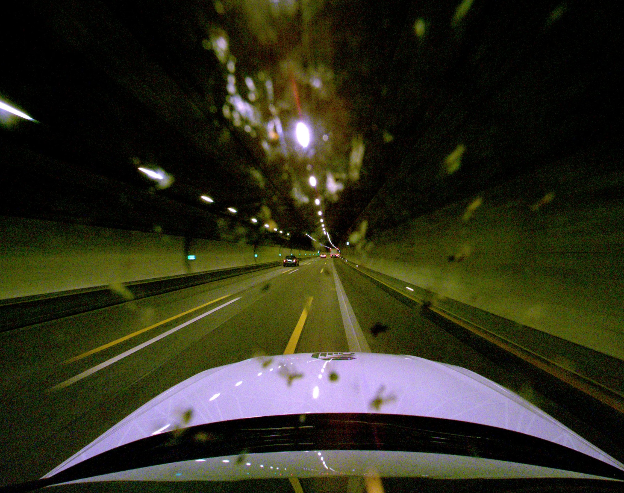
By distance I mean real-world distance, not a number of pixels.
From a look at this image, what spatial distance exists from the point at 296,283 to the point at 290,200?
6966 mm

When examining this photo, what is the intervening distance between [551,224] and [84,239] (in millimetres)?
17589

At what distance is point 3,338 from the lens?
17.9ft

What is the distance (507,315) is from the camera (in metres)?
5.26

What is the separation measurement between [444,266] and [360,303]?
337 cm

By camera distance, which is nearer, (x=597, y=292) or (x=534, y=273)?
(x=597, y=292)

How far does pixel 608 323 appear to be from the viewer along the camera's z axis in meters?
3.38

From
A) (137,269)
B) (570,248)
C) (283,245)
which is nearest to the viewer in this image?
(570,248)

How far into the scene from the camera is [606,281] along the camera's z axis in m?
3.55

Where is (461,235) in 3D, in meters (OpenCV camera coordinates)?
(4.57, -0.33, 7.81)

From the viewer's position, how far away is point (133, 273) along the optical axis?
16.4 metres

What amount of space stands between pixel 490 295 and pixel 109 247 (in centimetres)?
1748

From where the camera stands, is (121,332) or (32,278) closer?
(121,332)

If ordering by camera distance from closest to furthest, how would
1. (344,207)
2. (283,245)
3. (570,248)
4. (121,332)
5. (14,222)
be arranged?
1. (570,248)
2. (121,332)
3. (14,222)
4. (344,207)
5. (283,245)

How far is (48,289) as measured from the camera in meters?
11.6

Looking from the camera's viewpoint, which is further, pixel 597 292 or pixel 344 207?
pixel 344 207

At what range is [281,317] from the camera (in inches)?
260

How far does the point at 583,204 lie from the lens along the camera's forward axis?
3946mm

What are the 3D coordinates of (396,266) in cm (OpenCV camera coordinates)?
(496, 114, 1513)

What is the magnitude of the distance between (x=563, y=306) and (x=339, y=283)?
10.1m

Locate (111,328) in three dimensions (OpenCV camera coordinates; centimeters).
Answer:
(-428, 174, 596)

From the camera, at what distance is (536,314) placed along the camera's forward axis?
4585mm

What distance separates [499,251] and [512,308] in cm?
144
